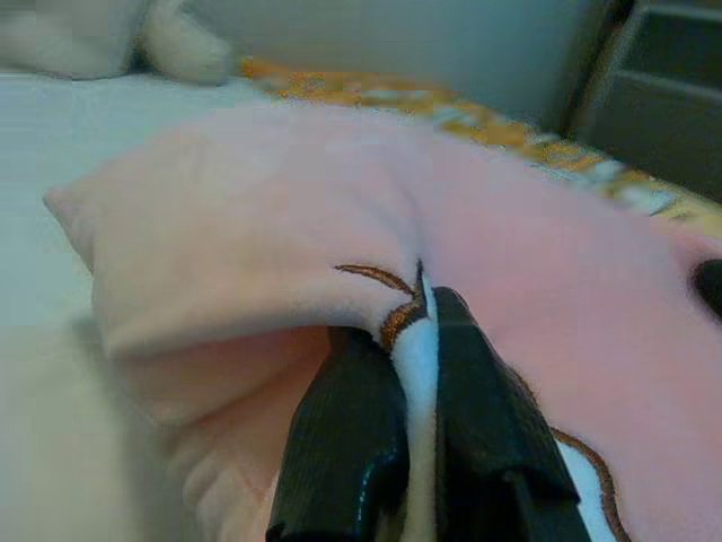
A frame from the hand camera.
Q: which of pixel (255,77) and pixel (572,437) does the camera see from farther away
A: pixel (255,77)
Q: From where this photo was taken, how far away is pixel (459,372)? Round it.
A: 7 cm
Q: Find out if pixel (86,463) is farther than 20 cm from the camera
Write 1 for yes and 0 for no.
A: 1
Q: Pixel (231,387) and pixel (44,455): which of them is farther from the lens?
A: pixel (44,455)
